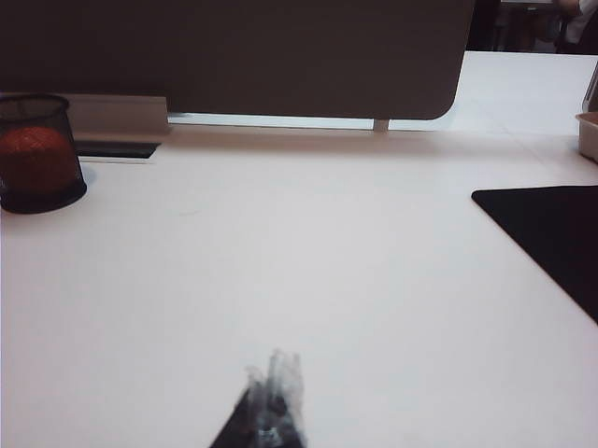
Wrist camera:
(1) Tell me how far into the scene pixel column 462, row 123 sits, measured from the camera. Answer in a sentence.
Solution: Looking through the camera, pixel column 462, row 123 is about 0.712 m away.
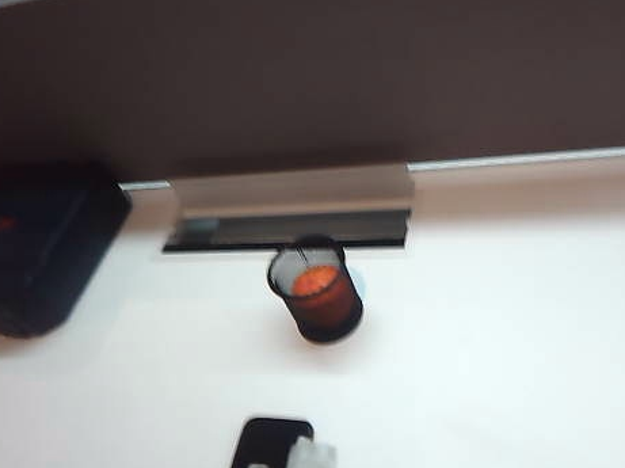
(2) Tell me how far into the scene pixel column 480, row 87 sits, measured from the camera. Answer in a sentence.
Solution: Looking through the camera, pixel column 480, row 87 is about 0.713 m away.
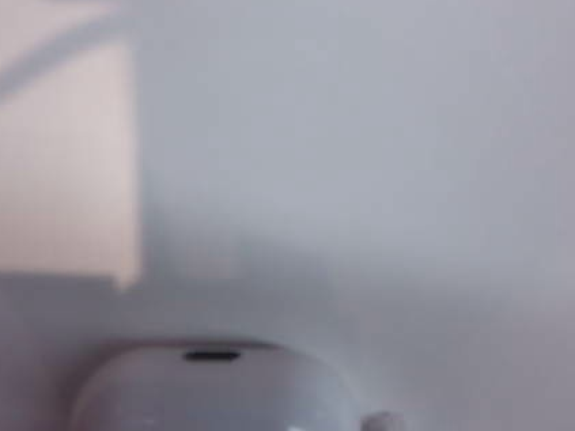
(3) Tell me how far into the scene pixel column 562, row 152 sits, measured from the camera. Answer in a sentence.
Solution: Looking through the camera, pixel column 562, row 152 is about 0.087 m away.
